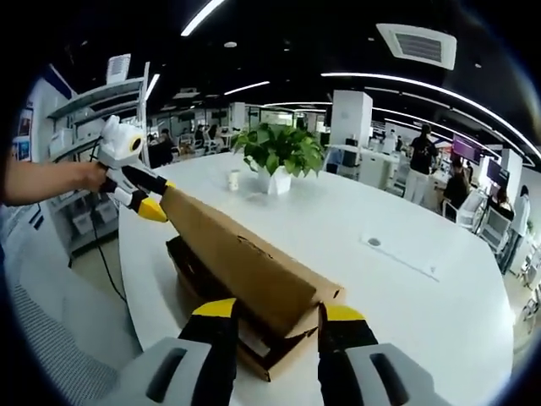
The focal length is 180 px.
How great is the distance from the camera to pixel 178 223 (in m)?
0.19

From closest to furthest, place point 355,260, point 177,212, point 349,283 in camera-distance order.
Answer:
point 177,212
point 349,283
point 355,260

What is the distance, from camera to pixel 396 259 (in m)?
0.41

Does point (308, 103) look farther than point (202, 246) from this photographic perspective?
Yes

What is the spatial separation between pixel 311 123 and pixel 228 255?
6734 mm

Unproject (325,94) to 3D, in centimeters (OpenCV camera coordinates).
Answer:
(161.9, -421.2, 489.1)

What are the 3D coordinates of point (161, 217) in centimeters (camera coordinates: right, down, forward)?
(-15.3, 0.0, 20.1)

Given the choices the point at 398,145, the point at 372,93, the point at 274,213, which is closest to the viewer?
the point at 274,213

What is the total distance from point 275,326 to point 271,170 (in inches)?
21.46

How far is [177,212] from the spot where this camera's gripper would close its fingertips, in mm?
160

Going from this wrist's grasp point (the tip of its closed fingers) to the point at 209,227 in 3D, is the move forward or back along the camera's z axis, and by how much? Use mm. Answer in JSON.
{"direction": "forward", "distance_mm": 31}

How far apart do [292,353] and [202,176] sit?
41.19 inches

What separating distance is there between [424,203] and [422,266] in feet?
8.72

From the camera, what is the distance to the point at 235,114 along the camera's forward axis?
5.88 metres

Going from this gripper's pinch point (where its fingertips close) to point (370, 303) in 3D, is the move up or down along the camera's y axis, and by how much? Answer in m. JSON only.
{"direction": "down", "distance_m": 0.115}

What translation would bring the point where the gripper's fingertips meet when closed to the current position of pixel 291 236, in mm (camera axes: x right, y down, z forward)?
(27, -4, 365)

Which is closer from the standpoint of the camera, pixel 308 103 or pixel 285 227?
pixel 285 227

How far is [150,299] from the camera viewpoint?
264mm

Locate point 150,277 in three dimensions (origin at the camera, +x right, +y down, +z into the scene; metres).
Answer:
(-0.288, 0.136, 0.313)

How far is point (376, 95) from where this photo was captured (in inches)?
166.48

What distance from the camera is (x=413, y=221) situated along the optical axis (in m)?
0.61

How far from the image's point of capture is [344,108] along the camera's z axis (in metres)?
4.58

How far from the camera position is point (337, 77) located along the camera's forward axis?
12.046ft

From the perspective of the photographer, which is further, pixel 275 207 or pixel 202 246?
pixel 275 207

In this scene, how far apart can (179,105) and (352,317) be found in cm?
727.0

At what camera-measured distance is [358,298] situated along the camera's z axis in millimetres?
306

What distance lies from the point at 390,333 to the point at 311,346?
150 mm
